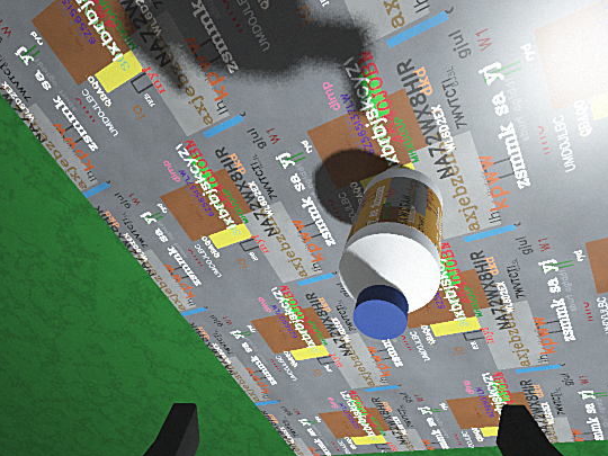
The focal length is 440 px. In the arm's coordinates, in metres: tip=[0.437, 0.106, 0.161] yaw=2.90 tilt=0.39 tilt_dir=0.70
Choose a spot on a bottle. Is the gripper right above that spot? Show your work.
Bottle: pixel (393, 251)
Spot straight below the gripper: (406, 152)
Error right in the picture ≈ 0.003 m
Error up in the picture ≈ -0.019 m
Picture right, in the arm's axes = (cos(yaw), sin(yaw)) = (cos(2.90), sin(2.90)) = (-0.971, 0.239)
Picture up, in the arm's axes = (-sin(yaw), cos(yaw)) = (-0.239, -0.971)
Move = error right * picture right + error up * picture up = 0.003 * (-0.971, 0.239) + (-0.019) * (-0.239, -0.971) = (0.002, 0.019) m
Goal = tip + move = (0.437, 0.106) + (0.002, 0.019) = (0.439, 0.125) m
Length of the move = sqrt(0.002^2 + 0.019^2) = 0.019 m
Lined up (within 0.02 m)? 0.019 < 0.02, so yes
